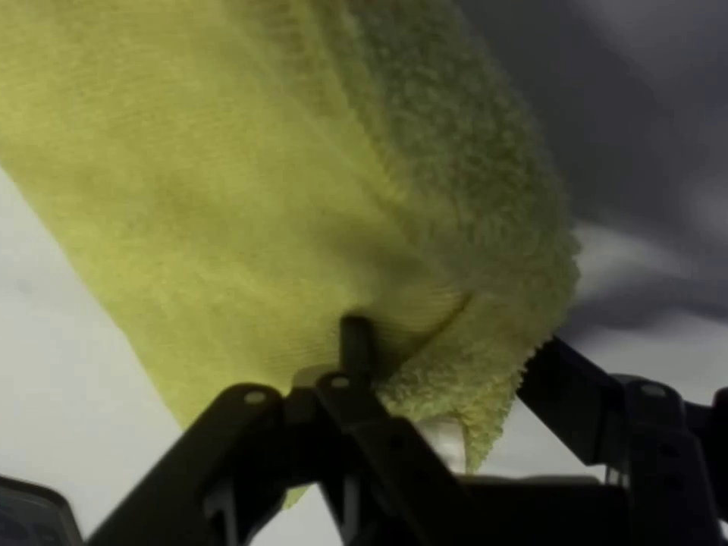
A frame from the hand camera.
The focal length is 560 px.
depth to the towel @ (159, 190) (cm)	14.6
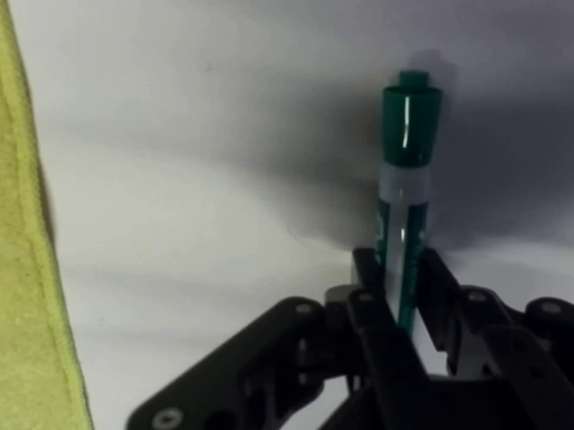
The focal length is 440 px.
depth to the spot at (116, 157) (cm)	15.7
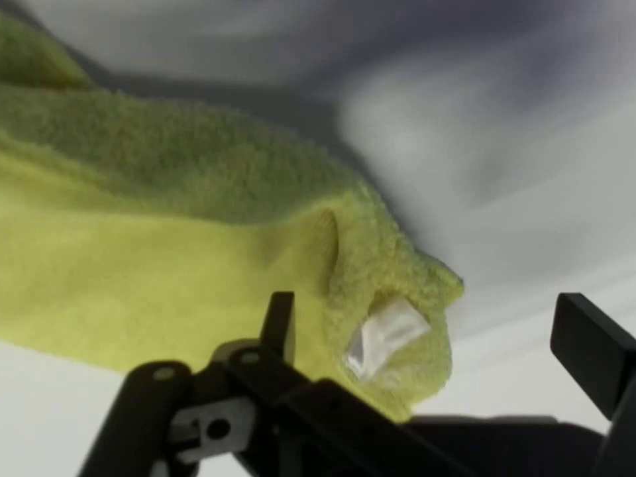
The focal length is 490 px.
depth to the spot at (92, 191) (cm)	14.7
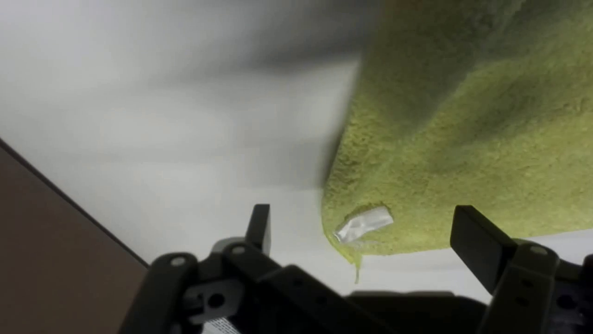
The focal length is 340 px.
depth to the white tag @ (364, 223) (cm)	22.2
